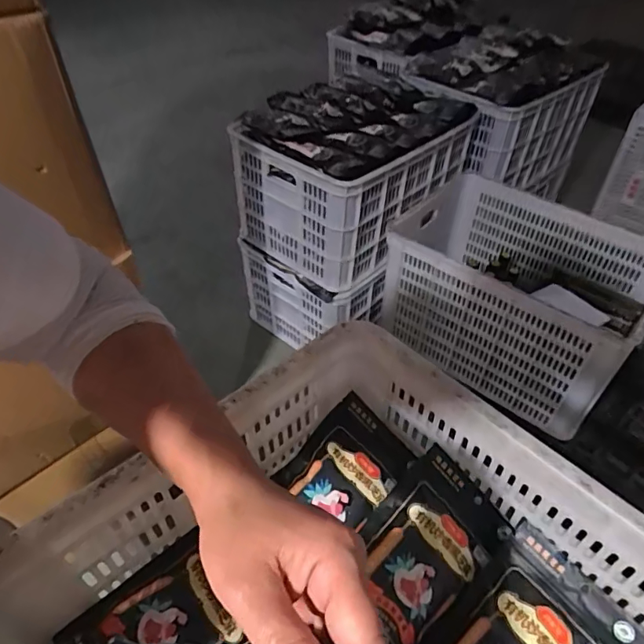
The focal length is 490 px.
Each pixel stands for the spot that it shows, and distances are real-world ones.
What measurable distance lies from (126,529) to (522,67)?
169.5 centimetres

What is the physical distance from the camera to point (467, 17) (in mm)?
1476

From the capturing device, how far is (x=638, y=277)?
1286 millimetres

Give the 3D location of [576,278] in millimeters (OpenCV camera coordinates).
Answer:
(700, -120, 1353)

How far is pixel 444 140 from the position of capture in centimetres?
126.2

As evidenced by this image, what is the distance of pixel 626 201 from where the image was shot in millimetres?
1731

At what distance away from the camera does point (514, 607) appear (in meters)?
0.430

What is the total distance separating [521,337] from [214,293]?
1075 mm

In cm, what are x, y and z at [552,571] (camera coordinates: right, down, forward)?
(21.0, 22.7, 44.7)

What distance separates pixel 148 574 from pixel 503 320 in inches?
36.16

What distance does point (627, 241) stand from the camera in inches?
49.69

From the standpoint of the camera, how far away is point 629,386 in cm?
138.8

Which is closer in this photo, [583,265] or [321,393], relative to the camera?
[321,393]

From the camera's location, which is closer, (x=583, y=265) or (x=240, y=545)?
(x=240, y=545)

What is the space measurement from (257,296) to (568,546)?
123.5 cm

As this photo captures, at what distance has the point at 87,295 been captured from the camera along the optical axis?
12.61 inches

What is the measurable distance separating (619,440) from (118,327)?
1.393 m

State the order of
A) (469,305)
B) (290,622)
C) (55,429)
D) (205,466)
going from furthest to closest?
(469,305)
(55,429)
(205,466)
(290,622)

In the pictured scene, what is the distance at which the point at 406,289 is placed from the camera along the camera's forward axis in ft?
4.314

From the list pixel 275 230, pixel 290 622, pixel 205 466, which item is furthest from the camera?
pixel 275 230

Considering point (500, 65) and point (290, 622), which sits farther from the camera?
point (500, 65)

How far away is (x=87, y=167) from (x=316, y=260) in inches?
26.59

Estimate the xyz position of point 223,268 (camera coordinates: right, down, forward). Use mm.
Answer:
(-357, -192, 1778)
